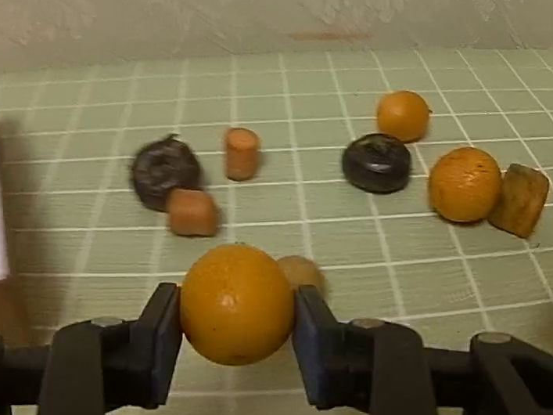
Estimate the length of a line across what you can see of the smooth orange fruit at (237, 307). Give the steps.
Actual span ≈ 3.0 cm
Endpoints: (237, 243), (237, 366)
Span in pixels = 366 − 243 = 123 px
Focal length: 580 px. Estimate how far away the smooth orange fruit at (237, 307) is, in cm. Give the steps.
Distance from the camera = focal length × actual span / span in pixels = 580 × 3.0 / 123 = 14.1 cm
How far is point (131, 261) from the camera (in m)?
0.274
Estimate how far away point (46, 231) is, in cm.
29.5
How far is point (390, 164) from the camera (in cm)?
30.0
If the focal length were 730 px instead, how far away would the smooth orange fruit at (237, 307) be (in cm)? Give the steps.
Distance from the camera = focal length × actual span / span in pixels = 730 × 3.0 / 123 = 17.8 cm
